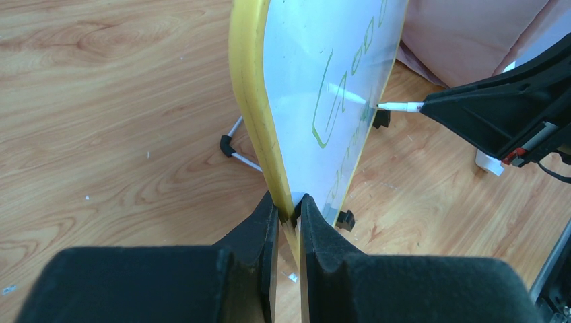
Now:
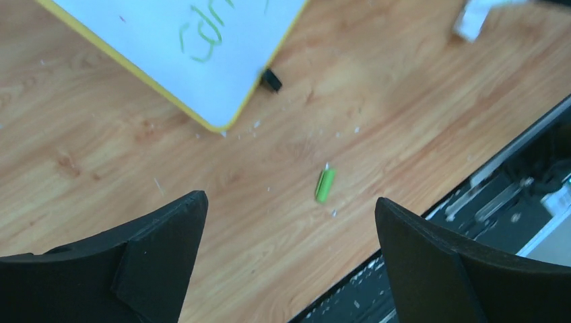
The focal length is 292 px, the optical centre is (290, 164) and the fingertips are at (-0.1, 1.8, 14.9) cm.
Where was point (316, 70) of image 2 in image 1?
[376, 204]
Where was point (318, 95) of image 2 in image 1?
[381, 229]
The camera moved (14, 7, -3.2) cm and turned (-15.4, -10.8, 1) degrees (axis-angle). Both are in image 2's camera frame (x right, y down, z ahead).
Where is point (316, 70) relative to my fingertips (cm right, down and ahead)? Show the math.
Match in image 1: (376, 204)
Lens distortion: small
With the camera's turn undone = (376, 204) rotated by (15.4, 10.8, -1) degrees = (440, 123)
Parallax in x = 440 − 316 = 124 px
Pixels from centre = 440 − 290 = 150 px
Depth = (focal length × move right − pixels from centre × move ahead) / parallax = (292 × 14 − 150 × (-3.2)) / 124 = (4088 − (-480)) / 124 = 4568 / 124 = 36.8 cm
Right of the camera = (x − centre x) × depth / focal length = (316 − 290) × 36.8 / 292 = 3.3 cm
Down from the camera = (y − centre y) × depth / focal length = (70 − 164) × 36.8 / 292 = -11.8 cm
Offset = (right, down, depth) − fingertips = (3.3, -11.8, 36.8) − (-0.1, 1.8, 14.9) = (3.4, -13.6, 21.9) cm
Would the fingertips close on that exact spot? no
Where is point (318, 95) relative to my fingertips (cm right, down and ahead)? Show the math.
Match in image 1: (381, 229)
Lens distortion: small
With the camera's turn undone = (381, 229) rotated by (15.4, 10.8, -1) degrees = (444, 149)
Parallax in x = 444 − 318 = 126 px
Pixels from centre = 444 − 290 = 154 px
Depth = (focal length × move right − pixels from centre × move ahead) / parallax = (292 × 14 − 154 × (-3.2)) / 126 = (4088 − (-492.8)) / 126 = 4580.8 / 126 = 36.4 cm
Right of the camera = (x − centre x) × depth / focal length = (318 − 290) × 36.4 / 292 = 3.5 cm
Down from the camera = (y − centre y) × depth / focal length = (95 − 164) × 36.4 / 292 = -8.6 cm
Offset = (right, down, depth) − fingertips = (3.5, -8.6, 36.4) − (-0.1, 1.8, 14.9) = (3.6, -10.4, 21.5) cm
Would the fingertips close on that exact spot? no
